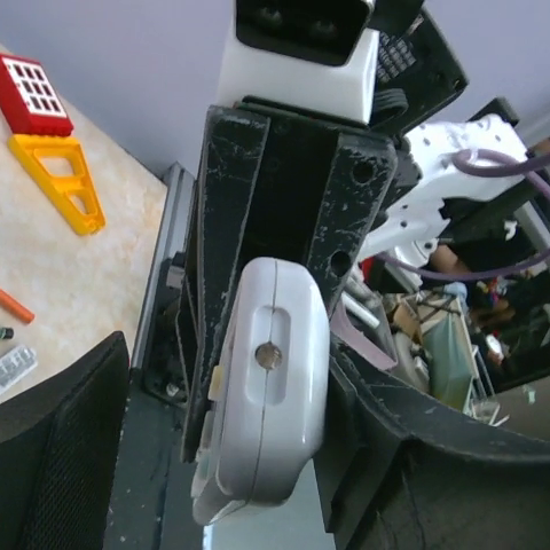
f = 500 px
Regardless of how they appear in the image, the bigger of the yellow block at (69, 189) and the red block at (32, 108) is the yellow block.
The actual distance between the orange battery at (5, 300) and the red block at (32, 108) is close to 235 mm.
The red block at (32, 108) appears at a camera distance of 546 mm.
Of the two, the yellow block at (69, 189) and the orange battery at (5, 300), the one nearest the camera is the orange battery.
